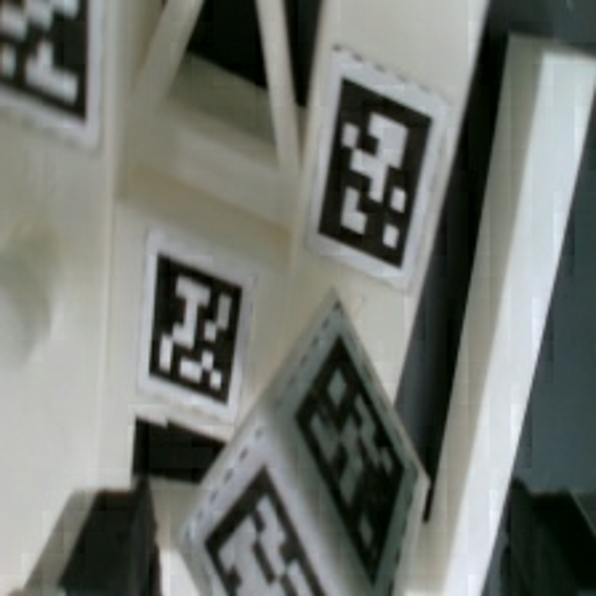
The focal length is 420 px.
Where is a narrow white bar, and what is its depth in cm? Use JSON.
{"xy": [546, 97], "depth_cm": 15.7}
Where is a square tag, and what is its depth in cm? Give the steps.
Location: (198, 309)
Endpoints: (142, 324), (248, 332)
Size in the image = sqrt((248 - 142)^2 + (332 - 324)^2) = 106 px
True size: about 2.9 cm
Distance = focal length * true size / size in the image = 420 * 2.9 / 106 = 11.5 cm
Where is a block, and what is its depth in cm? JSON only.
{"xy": [320, 488], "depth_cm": 7.9}
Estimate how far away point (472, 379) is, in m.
0.20
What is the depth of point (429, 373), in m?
0.22
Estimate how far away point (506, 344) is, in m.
0.18
